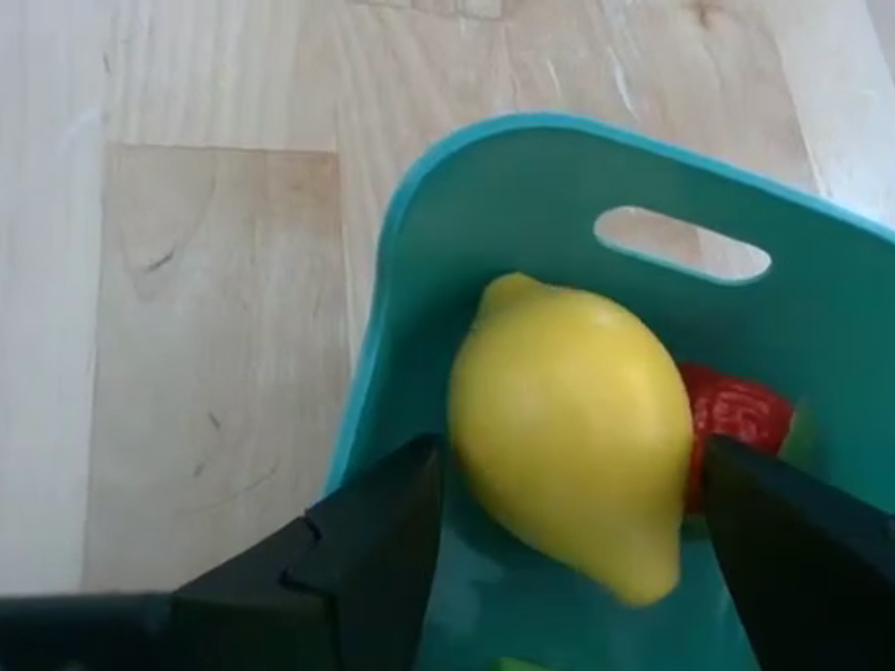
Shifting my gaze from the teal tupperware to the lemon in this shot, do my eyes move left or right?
left
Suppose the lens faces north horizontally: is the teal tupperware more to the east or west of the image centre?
east
